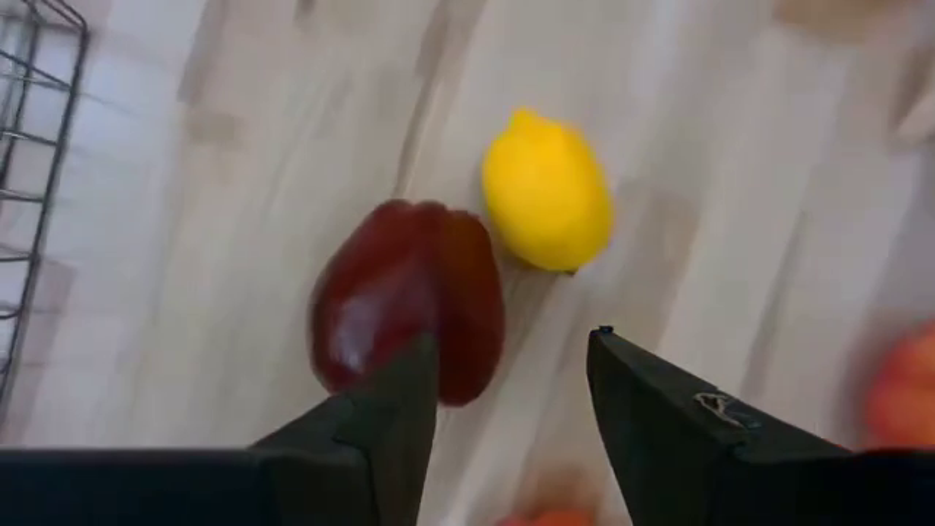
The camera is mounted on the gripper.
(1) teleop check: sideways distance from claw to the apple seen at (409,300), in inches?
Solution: left 1.3 inches
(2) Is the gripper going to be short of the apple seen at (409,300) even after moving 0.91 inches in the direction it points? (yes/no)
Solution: yes
